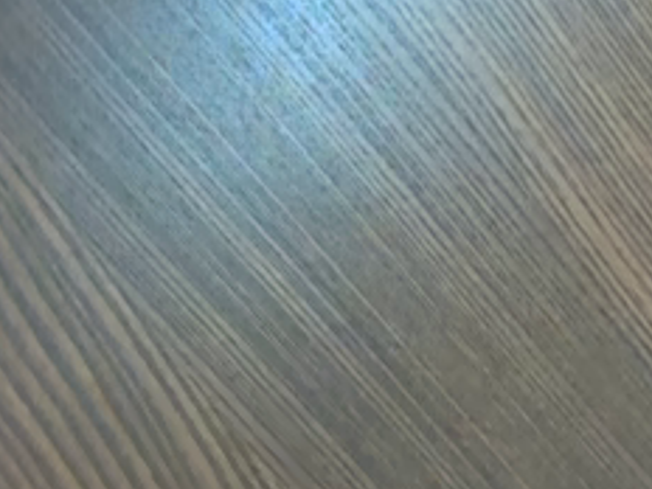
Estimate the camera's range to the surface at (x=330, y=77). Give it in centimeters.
29.3
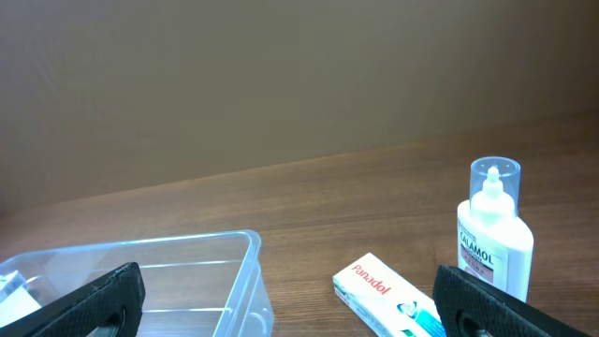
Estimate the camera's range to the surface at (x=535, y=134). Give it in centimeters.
51.6
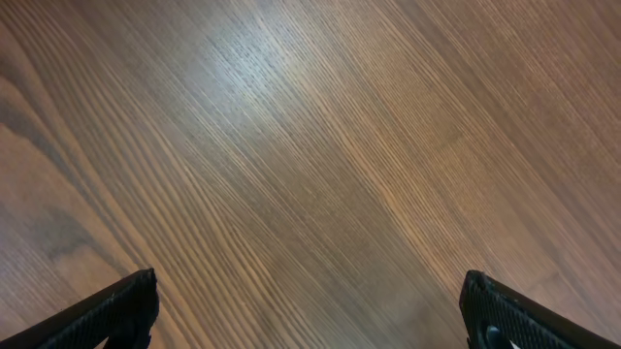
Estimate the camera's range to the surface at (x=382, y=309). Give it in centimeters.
29.6
